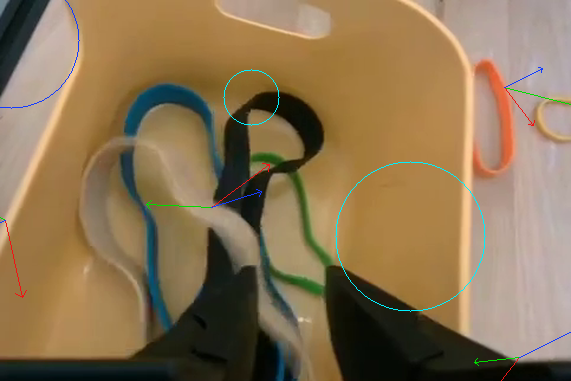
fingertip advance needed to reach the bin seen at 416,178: 0.04 m
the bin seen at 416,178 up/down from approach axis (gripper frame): Up: 0.02 m
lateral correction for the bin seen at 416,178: Right
